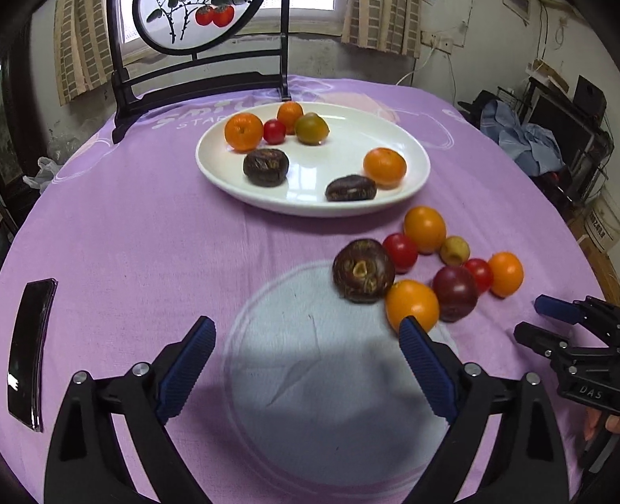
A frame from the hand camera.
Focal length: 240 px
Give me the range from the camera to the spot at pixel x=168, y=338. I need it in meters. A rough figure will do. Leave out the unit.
0.13
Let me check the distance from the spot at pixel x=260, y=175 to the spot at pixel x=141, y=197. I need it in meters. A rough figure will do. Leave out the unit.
0.14
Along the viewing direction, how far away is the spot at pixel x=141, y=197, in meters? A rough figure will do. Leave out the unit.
0.22
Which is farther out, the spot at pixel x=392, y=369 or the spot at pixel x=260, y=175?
spot at pixel x=260, y=175
